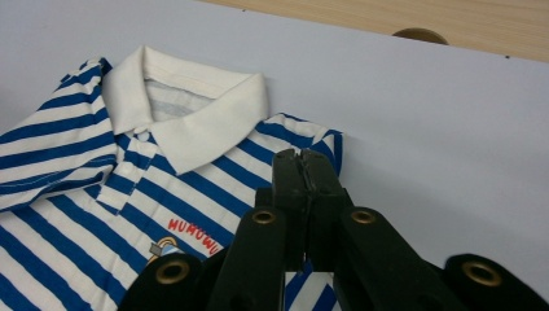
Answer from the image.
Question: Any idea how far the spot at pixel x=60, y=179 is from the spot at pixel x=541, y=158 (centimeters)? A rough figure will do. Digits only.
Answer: 30

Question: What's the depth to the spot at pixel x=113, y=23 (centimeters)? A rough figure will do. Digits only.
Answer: 27

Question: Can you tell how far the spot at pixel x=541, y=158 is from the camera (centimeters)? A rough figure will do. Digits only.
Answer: 15

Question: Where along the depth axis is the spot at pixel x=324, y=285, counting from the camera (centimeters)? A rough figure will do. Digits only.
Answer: 14

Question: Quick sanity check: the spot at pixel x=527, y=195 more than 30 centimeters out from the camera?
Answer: no

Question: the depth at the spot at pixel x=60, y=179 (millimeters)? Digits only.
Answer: 191

